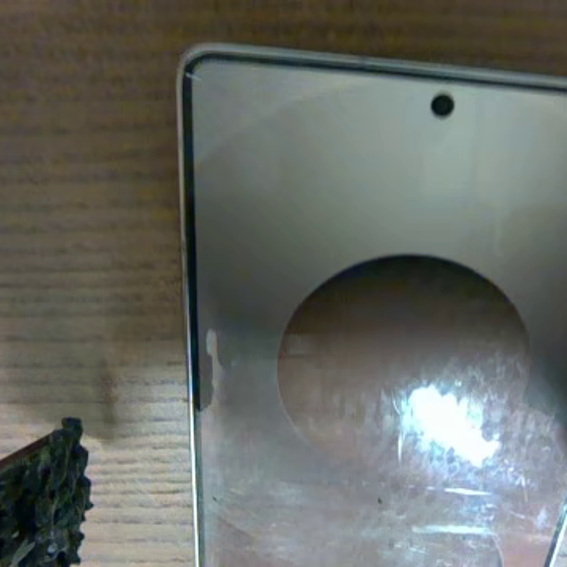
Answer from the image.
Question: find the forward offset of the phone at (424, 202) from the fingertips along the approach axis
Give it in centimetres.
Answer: Approximately 0.7 cm.

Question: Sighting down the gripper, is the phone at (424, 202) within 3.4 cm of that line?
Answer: no

